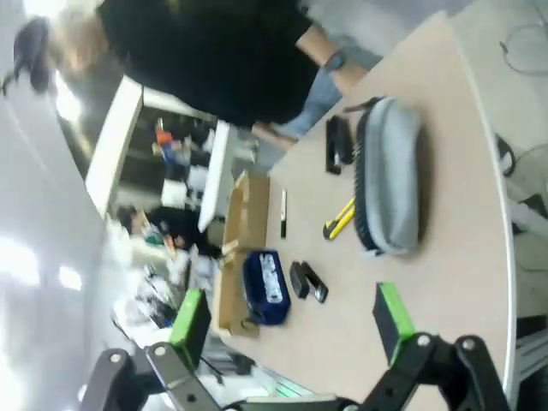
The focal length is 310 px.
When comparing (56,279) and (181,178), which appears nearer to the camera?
(56,279)

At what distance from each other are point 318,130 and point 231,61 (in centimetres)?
27.1

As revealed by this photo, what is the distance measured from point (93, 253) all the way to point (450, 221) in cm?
642.9

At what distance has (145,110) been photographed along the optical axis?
6.182m

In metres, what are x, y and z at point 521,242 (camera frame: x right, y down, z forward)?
(0.926, 0.117, 0.888)

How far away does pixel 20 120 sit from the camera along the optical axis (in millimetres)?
1937

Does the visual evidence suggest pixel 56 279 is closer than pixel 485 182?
No

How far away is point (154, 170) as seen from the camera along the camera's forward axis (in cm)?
624.3

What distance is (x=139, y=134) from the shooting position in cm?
621.2

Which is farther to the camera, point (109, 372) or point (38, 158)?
point (38, 158)

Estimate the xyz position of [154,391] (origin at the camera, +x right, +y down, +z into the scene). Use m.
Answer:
(-0.043, 0.065, 0.092)

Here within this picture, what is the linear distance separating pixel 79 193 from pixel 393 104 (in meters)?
4.960

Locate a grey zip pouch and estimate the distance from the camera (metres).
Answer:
(390, 180), 0.361 metres

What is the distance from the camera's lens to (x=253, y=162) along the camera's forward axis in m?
4.255

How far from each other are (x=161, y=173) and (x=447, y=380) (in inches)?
265.21

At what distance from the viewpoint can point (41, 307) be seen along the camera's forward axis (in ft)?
9.372

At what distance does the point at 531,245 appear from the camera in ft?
2.770

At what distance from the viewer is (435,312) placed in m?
0.319
